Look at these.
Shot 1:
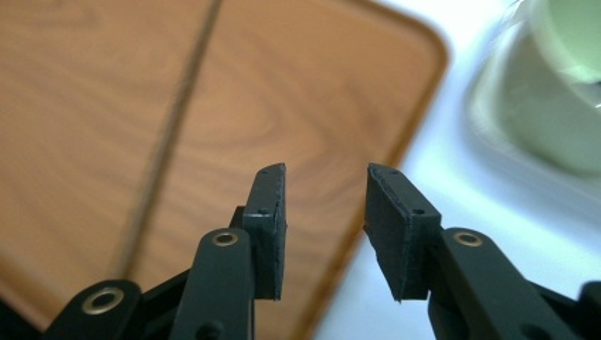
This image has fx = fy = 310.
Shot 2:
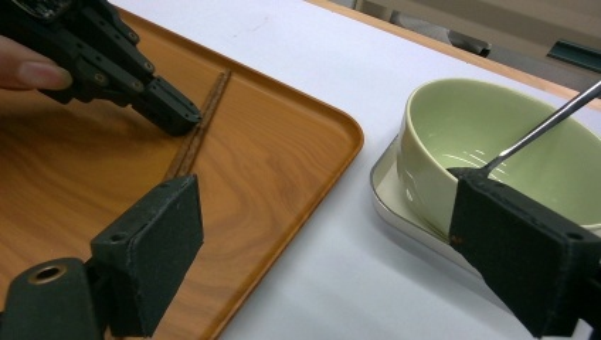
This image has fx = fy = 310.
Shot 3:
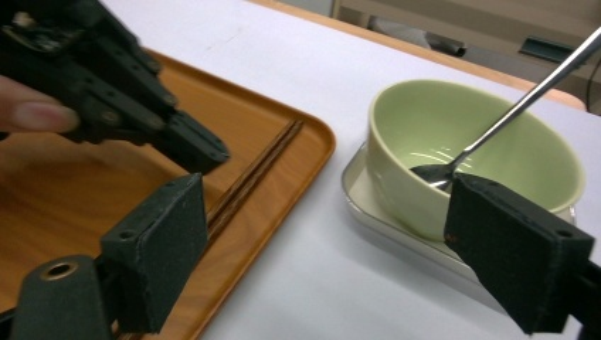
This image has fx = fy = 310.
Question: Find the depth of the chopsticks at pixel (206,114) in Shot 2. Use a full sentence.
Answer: The scene depth at the chopsticks at pixel (206,114) in Shot 2 is 24.8 centimetres.

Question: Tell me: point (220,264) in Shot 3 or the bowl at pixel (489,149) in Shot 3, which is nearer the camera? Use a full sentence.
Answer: Checking point (220,264) in Shot 3 against the bowl at pixel (489,149) in Shot 3, the one with less depth is point (220,264) in Shot 3.

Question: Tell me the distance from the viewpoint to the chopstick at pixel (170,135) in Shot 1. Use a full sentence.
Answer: The range from the camera to the chopstick at pixel (170,135) in Shot 1 is 17.6 centimetres.

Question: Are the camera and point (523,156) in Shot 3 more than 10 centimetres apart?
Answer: yes

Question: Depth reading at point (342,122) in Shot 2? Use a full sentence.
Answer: Measured from the camera, point (342,122) in Shot 2 is 25.8 centimetres away.

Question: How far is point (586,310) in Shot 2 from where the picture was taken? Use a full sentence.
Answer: Point (586,310) in Shot 2 is at a depth of 6.3 centimetres.

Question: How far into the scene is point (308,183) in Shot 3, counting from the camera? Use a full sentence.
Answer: Along the camera's viewing axis, point (308,183) in Shot 3 is 21.1 centimetres out.

